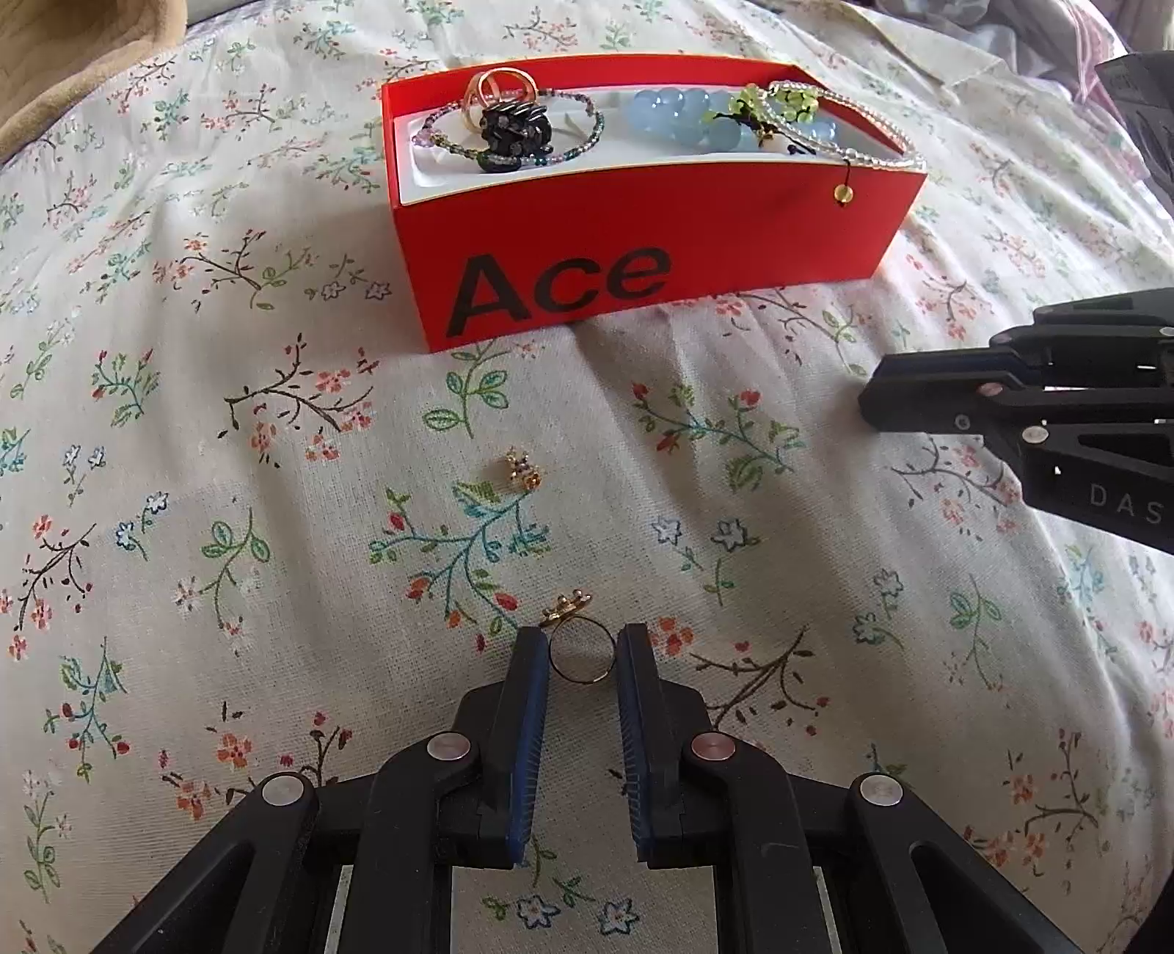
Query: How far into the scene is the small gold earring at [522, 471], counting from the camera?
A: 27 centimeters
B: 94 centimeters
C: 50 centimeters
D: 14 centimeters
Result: D: 14 centimeters
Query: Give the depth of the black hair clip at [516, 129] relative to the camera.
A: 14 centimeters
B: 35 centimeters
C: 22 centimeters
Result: A: 14 centimeters
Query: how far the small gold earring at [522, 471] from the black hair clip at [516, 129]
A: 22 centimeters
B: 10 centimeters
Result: B: 10 centimeters
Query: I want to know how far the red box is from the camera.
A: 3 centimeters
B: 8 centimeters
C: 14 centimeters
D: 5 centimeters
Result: C: 14 centimeters
